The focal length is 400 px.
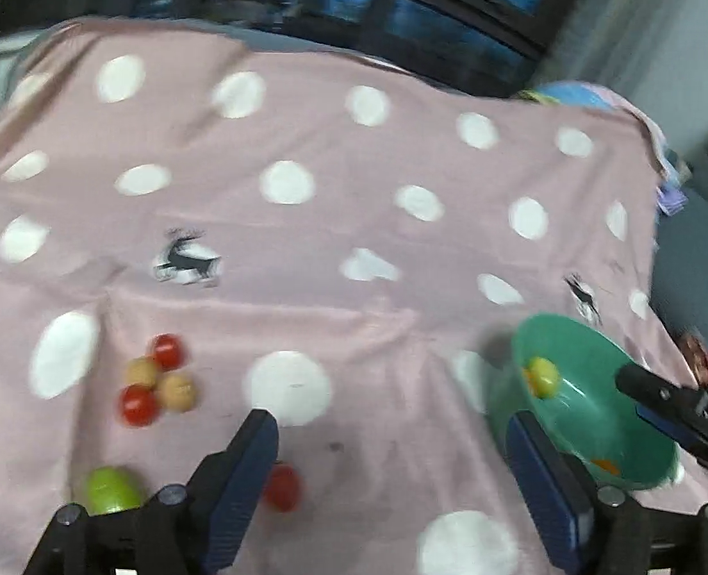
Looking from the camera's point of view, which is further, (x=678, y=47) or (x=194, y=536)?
(x=678, y=47)

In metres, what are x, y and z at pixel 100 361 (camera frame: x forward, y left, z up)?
(0.242, 0.188, -0.050)

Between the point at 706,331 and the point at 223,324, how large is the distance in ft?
2.72

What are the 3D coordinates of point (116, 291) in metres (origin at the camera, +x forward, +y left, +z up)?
(0.275, 0.191, 0.000)

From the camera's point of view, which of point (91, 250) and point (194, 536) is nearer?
point (194, 536)

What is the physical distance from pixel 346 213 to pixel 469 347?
0.24 m

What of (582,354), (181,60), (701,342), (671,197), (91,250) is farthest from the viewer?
(671,197)

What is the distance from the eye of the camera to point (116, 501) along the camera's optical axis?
0.17 m

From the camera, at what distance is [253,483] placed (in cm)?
8.7

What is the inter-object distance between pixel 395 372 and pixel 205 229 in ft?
0.87

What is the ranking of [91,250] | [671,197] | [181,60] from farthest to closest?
1. [671,197]
2. [181,60]
3. [91,250]

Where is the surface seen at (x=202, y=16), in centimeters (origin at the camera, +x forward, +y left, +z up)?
(92.1, 47.9, 82.2)

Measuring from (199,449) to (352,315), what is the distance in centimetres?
17.4

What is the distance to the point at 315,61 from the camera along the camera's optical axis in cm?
54.0

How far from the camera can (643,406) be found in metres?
0.18

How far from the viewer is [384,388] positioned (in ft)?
1.05

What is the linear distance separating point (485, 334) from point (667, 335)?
0.50m

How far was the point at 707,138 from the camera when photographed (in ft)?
2.80

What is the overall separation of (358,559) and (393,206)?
459mm

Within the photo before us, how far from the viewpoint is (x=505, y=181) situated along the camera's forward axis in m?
0.63

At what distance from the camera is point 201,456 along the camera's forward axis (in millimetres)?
236

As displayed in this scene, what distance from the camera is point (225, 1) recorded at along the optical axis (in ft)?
3.02

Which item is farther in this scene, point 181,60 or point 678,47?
point 678,47
